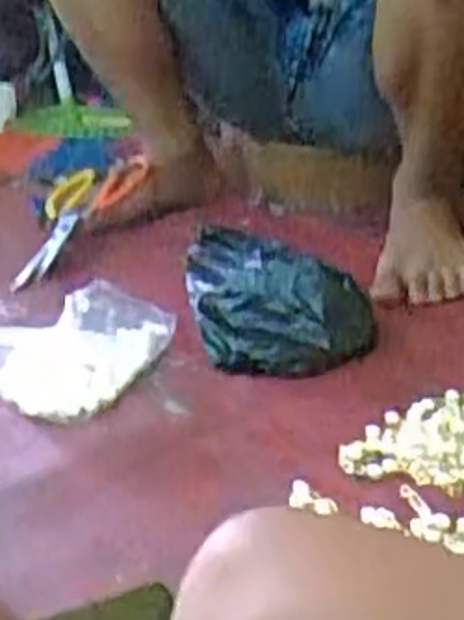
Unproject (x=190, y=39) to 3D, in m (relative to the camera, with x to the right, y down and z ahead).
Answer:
(-0.059, -0.378, 1.609)

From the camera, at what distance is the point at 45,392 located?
101.5 cm

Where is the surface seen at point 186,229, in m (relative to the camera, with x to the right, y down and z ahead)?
(-0.060, -0.104, 1.467)

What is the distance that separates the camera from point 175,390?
3.392ft

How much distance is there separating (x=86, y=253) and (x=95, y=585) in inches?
26.09

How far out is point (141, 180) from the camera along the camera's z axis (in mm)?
1450

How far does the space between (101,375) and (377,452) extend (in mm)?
285

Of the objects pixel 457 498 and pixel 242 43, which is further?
pixel 242 43

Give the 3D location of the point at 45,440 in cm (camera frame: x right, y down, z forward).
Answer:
(-16.8, 11.8, 97.9)

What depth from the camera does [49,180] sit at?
1589 millimetres

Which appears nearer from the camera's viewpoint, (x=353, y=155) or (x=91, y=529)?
(x=91, y=529)

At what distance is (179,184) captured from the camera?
58.85 inches

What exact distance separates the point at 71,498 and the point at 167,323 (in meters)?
0.302

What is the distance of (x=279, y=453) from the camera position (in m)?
0.942

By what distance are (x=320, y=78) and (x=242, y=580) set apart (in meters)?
0.946

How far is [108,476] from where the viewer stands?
3.026ft

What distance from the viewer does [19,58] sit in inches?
90.08

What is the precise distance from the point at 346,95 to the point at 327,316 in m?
0.450

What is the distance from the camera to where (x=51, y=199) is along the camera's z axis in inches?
58.33

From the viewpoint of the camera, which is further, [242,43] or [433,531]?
[242,43]

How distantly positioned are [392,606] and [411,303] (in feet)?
2.113
